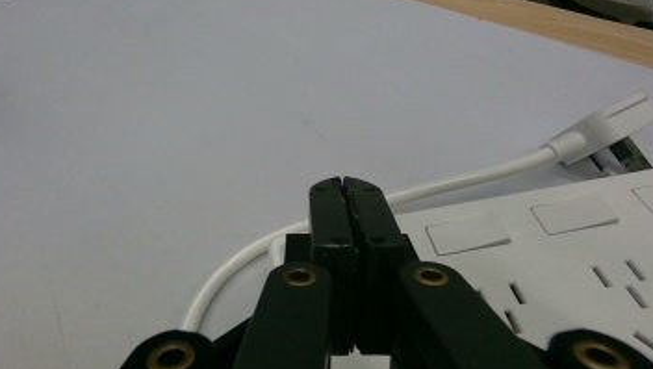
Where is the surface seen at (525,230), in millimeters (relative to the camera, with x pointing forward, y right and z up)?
(159, 77, -18)

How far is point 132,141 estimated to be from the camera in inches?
9.36

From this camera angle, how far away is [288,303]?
6.3 cm

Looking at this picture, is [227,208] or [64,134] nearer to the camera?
[227,208]

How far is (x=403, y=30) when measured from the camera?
1.022 feet

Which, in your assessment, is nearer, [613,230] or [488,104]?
[613,230]

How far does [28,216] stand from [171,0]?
250 mm

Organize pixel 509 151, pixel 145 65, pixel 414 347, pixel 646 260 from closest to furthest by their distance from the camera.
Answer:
1. pixel 414 347
2. pixel 646 260
3. pixel 509 151
4. pixel 145 65

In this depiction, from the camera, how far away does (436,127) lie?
9.36 inches

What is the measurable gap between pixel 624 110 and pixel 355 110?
0.437ft

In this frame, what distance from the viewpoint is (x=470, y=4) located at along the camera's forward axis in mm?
374

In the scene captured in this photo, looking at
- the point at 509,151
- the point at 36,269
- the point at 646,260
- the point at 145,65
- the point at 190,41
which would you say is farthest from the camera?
the point at 190,41

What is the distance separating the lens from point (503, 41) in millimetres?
294

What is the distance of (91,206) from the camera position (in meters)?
0.20

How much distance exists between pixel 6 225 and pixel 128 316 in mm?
95

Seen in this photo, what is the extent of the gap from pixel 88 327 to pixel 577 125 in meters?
0.24

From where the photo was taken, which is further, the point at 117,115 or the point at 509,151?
the point at 117,115

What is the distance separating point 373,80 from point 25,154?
0.729 ft

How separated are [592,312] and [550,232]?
0.03 meters

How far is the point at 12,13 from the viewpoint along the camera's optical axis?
0.36 meters

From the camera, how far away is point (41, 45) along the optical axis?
0.32 m

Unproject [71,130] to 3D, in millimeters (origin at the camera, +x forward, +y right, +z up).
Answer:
(247, -162, 34)

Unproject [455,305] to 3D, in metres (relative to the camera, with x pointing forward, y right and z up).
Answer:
(0.063, 0.020, -0.018)
